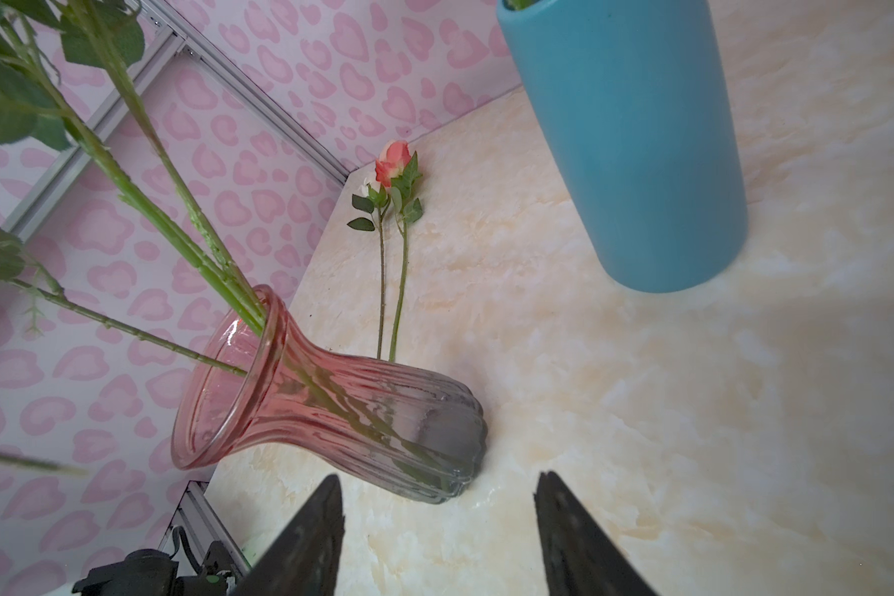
Operator: I want to know how far the pink vase seen at (x=392, y=421) is from the camera.
Robot: Maybe 24.3 cm.
Operator: Along the approach axis only, how far from the fingertips to the blue vase seen at (x=618, y=63)?
Robot: 10.2 cm in the pointing direction.
Operator: In the gripper's own coordinates, how far up or down is the blue vase seen at (x=618, y=63) from its approach axis?
Robot: Move 10.7 cm up.
Operator: How far is the pink vase seen at (x=392, y=421) displaced sideways from the gripper fingers?
Robot: 3.0 cm to the left to line up with the pink vase seen at (x=392, y=421).
Operator: does the tool need to go right to center on the blue vase seen at (x=618, y=63)
Robot: yes
